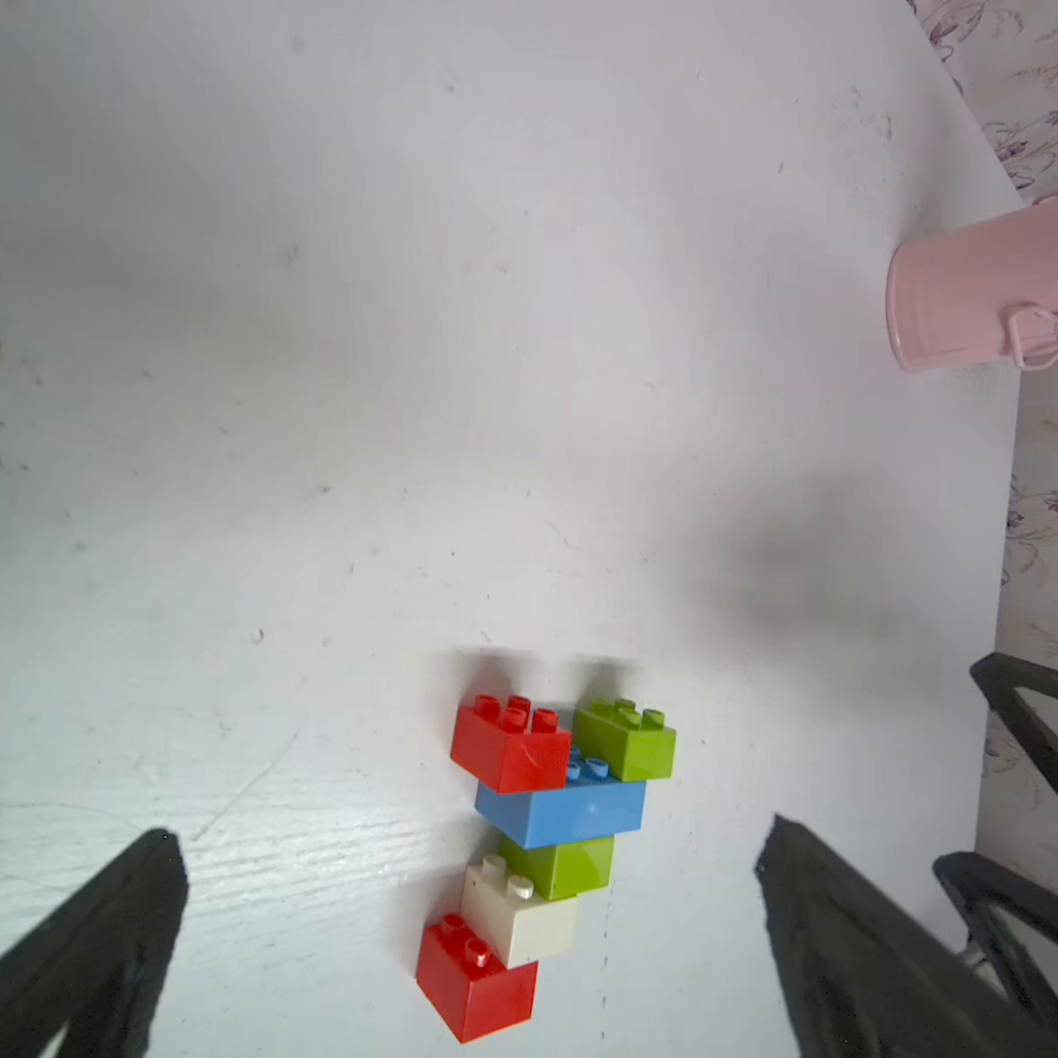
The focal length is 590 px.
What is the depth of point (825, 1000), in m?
0.08
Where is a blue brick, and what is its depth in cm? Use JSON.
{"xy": [596, 806], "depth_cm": 22.4}
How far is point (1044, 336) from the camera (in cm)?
37.5
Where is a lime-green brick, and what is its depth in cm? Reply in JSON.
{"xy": [625, 736], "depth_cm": 23.5}
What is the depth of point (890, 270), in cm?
42.3
